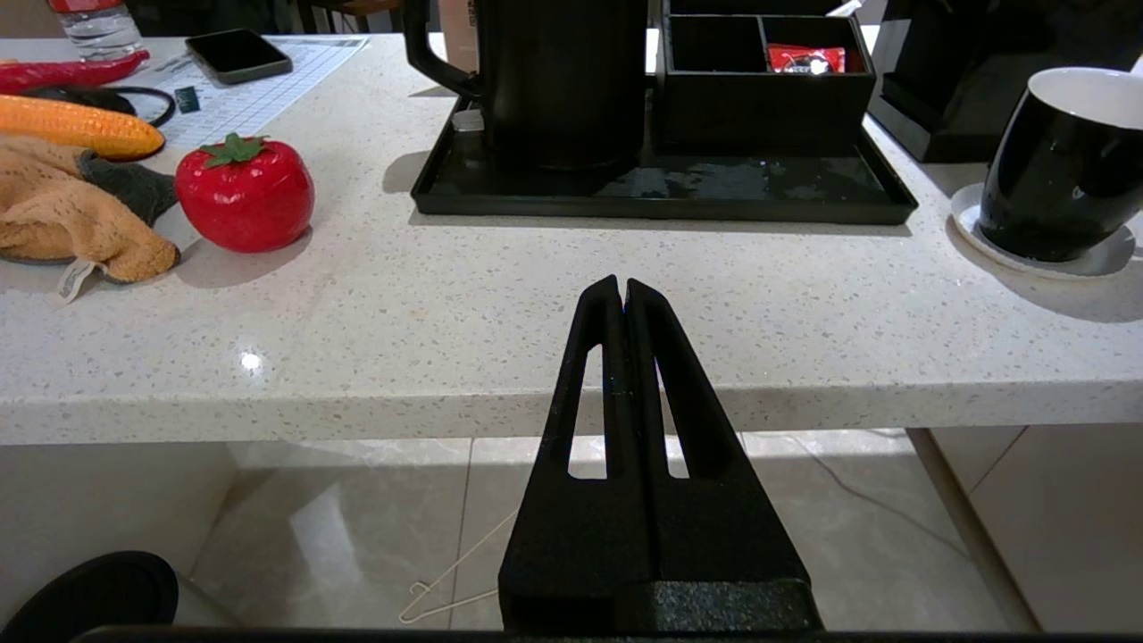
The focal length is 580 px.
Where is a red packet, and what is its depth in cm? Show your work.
Location: (796, 59)
Opposite edges: (770, 58), (844, 62)
Apparent size = sqrt((844 - 770)^2 + (62 - 58)^2) = 74 px
Real size: about 6.2 cm
Distance = focal length * real size / apparent size = 580 * 6.2 / 74 = 48.6 cm
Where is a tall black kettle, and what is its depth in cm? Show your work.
Location: (557, 83)
Opposite edges: (441, 84), (644, 84)
Apparent size = 644 - 441 = 203 px
Real size: about 16.2 cm
Distance = focal length * real size / apparent size = 580 * 16.2 / 203 = 46.3 cm
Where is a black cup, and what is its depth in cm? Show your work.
Location: (1061, 199)
Opposite edges: (1061, 68), (1061, 261)
Apparent size = 261 - 68 = 193 px
Real size: about 12.2 cm
Distance = focal length * real size / apparent size = 580 * 12.2 / 193 = 36.7 cm
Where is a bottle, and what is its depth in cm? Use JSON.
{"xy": [117, 32], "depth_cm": 65.0}
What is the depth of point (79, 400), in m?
0.312
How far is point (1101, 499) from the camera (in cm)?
87.9
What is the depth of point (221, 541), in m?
1.217
